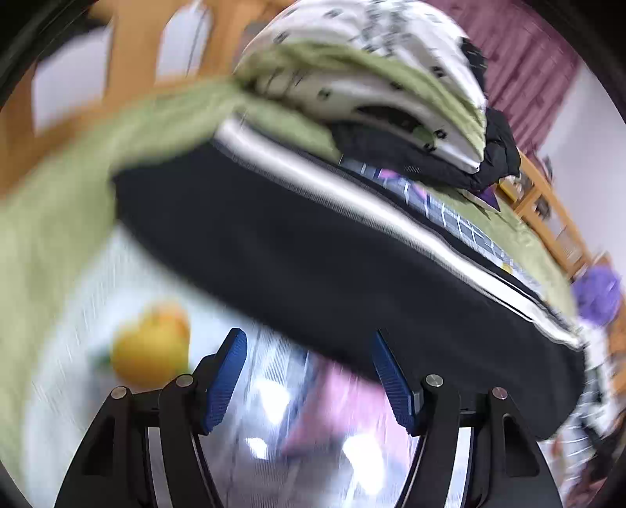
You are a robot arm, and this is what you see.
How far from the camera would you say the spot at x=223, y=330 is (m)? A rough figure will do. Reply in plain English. Looking through the camera, the spot at x=223, y=330 is about 0.15 metres away.
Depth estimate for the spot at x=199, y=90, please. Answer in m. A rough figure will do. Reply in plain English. The z-distance from the camera to the spot at x=199, y=90 is 0.36 metres.
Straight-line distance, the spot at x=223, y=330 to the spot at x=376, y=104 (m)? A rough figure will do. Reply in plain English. The 3D distance between the spot at x=223, y=330 and the spot at x=376, y=104 comes to 0.46 metres.
